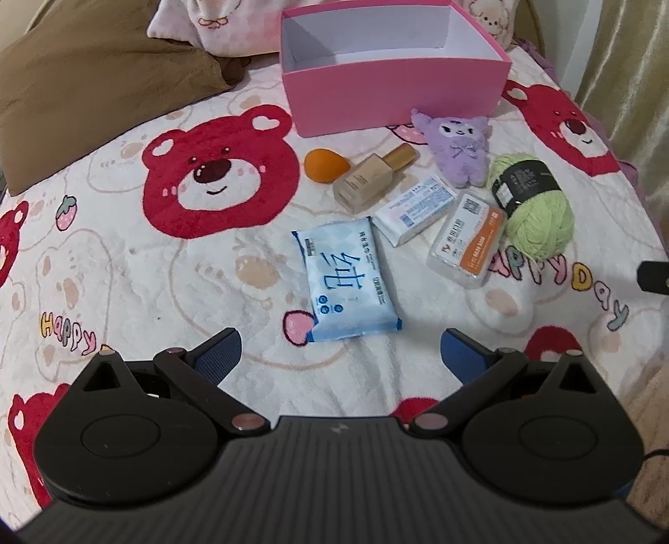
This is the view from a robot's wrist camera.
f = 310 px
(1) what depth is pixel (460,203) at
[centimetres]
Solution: Pixel (460,203) sits about 29.9 centimetres away.
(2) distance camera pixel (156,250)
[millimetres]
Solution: The camera is 344 millimetres from pixel (156,250).
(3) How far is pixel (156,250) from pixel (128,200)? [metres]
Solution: 0.123 metres or so.
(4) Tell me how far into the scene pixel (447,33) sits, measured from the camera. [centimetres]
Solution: Somewhere near 39.8 centimetres.
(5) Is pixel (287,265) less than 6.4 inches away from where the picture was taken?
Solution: No.
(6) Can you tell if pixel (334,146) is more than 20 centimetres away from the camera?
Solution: Yes.
